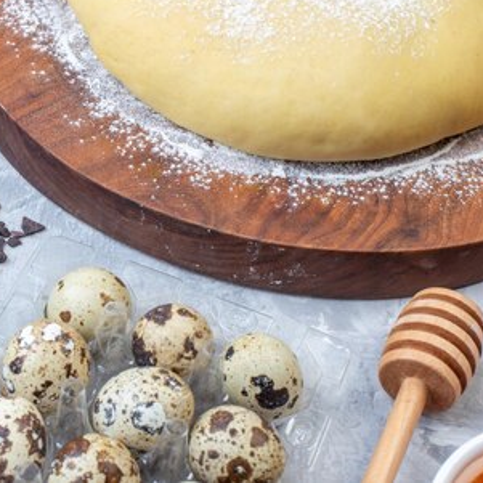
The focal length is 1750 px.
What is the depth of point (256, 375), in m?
0.62
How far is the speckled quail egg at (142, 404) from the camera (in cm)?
60.8
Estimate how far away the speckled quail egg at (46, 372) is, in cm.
62.2
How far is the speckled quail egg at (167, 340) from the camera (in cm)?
63.2
